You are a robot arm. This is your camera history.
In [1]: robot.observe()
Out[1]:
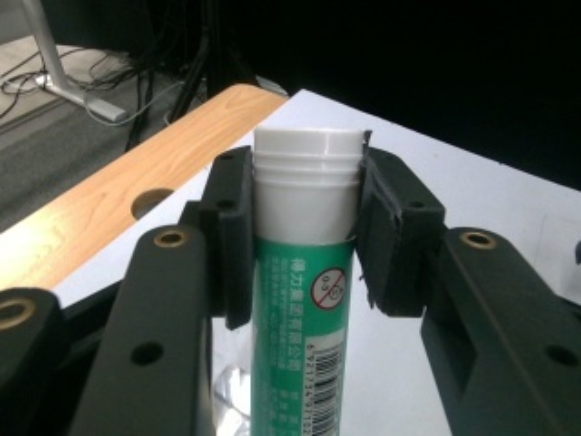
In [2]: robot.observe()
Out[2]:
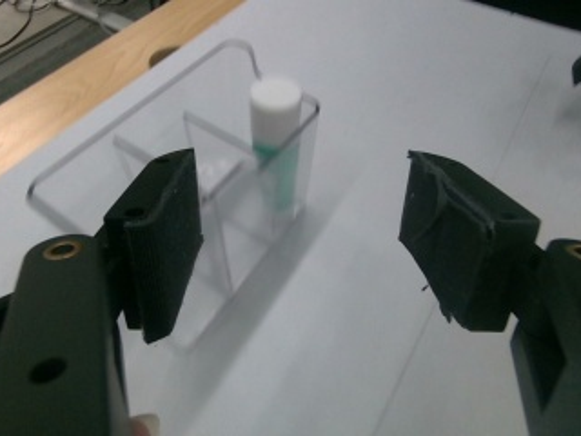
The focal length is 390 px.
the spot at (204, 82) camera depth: 7.9 inches
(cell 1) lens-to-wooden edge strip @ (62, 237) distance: 13.2 inches
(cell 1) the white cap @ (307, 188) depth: 3.9 inches
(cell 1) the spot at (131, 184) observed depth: 15.3 inches
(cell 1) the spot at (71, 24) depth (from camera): 62.4 inches
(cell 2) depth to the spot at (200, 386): 8.1 inches
